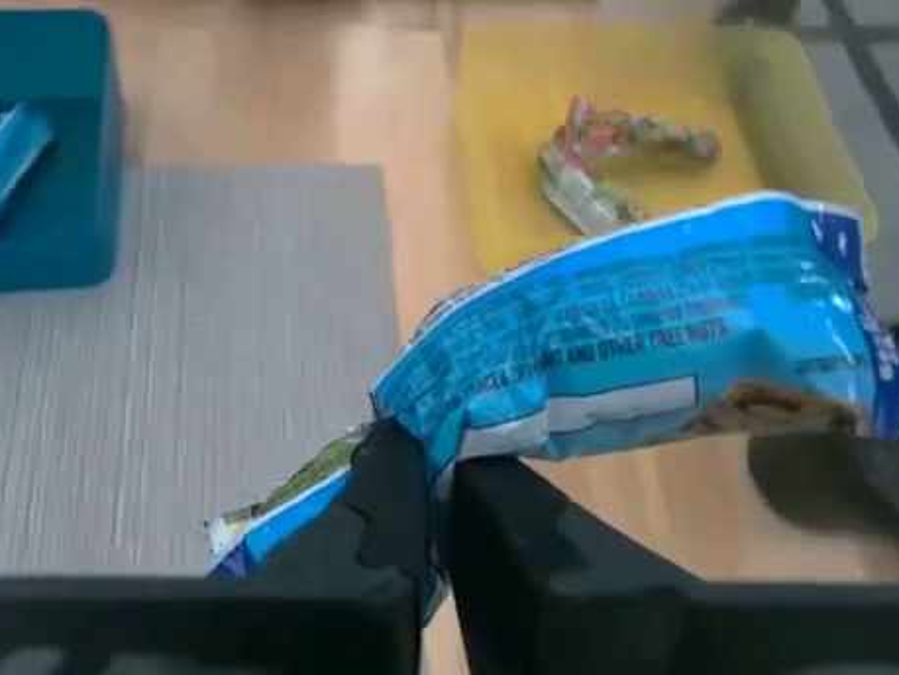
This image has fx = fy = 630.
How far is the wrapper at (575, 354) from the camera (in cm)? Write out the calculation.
Physical size ≈ 7.3 cm
Edge pixels: (374, 387), (870, 308)
Size in pixels = √((870 − 374)² + (387 − 308)²) = 502 px
Depth = focal length × physical size ÷ size in pixels = 630 × 7.3 ÷ 502 = 9.2 cm
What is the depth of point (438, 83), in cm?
50.9
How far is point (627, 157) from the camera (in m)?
0.492
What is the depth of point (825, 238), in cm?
9.3
